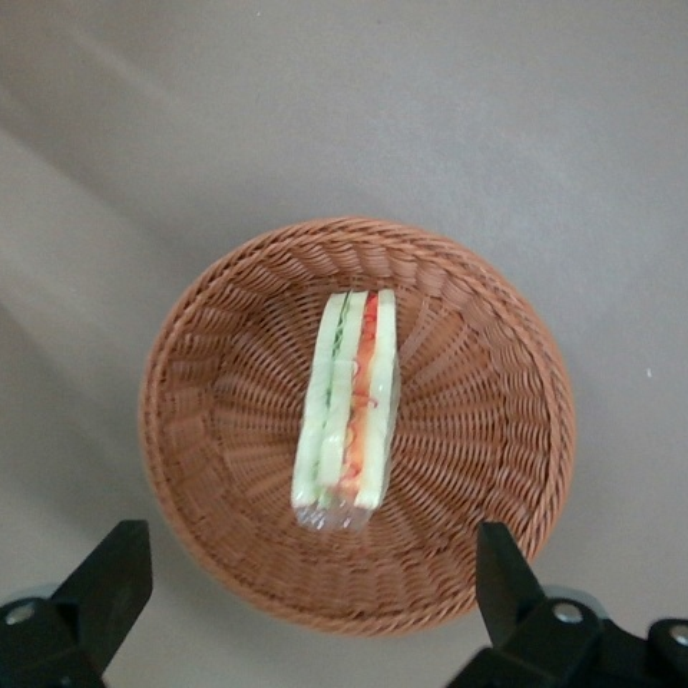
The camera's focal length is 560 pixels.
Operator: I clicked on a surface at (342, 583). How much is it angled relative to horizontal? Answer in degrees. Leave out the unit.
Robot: 51
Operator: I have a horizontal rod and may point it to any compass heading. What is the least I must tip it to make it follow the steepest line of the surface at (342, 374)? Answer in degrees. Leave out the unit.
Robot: 47
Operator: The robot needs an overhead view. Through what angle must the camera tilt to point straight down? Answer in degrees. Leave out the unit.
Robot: 13
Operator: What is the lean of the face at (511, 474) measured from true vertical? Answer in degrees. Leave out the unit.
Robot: 29
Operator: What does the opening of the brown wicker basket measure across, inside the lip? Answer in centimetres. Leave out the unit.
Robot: 27
